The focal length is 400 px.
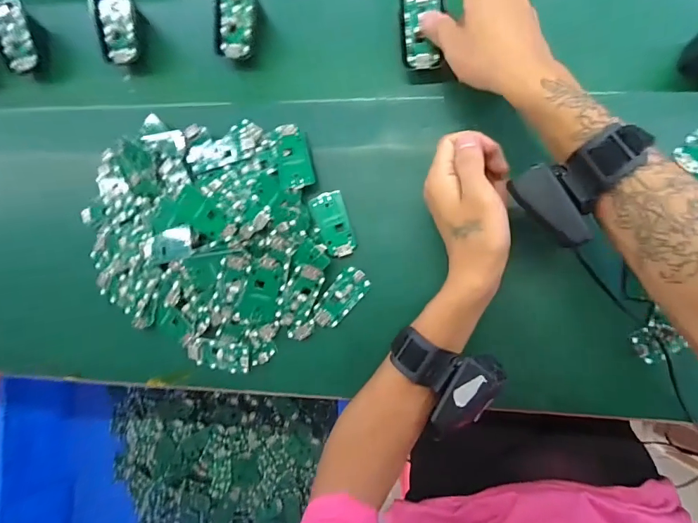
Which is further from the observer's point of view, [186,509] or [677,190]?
[186,509]

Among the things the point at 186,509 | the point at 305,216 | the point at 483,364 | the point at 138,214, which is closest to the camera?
the point at 483,364

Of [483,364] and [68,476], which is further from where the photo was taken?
[68,476]

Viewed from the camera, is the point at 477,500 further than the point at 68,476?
No

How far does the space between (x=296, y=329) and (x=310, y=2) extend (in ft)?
2.65

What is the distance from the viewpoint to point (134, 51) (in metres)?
0.46

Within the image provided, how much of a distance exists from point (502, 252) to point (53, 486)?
38.54 inches

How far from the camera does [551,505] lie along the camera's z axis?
0.39 metres

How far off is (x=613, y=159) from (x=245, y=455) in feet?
2.48

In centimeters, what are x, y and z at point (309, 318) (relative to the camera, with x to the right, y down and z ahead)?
(-3.8, 5.6, 40.1)

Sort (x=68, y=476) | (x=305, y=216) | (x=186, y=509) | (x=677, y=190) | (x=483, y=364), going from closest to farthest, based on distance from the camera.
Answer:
(x=677, y=190)
(x=483, y=364)
(x=305, y=216)
(x=186, y=509)
(x=68, y=476)

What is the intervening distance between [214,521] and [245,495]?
7.1 centimetres

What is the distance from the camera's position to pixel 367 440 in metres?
0.34

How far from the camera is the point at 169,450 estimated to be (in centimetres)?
79.6

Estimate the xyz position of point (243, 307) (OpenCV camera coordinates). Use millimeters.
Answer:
(-101, 45, 403)

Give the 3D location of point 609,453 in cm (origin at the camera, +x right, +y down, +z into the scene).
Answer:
(31.5, 23.2, 45.9)

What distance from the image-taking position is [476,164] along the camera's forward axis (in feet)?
0.97

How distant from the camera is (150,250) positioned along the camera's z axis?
0.42 metres

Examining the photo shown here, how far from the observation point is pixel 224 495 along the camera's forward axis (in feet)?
2.48

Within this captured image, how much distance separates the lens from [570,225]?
0.28m

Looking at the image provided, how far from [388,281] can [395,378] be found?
96 mm

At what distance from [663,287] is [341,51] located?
93.2cm

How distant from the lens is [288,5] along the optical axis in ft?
2.89
